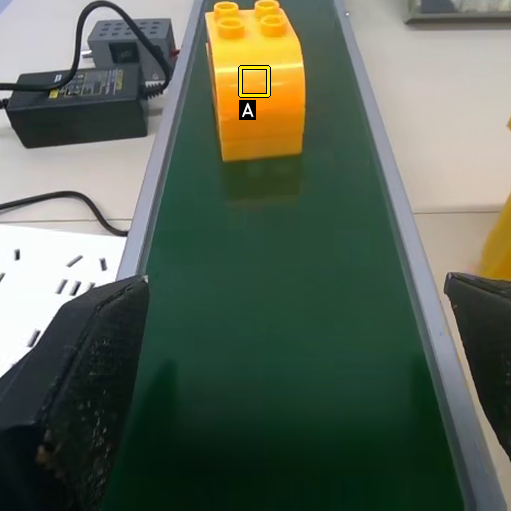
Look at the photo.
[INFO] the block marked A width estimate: 3.3 cm
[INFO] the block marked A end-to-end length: 6.3 cm
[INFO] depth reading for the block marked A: 15.8 cm
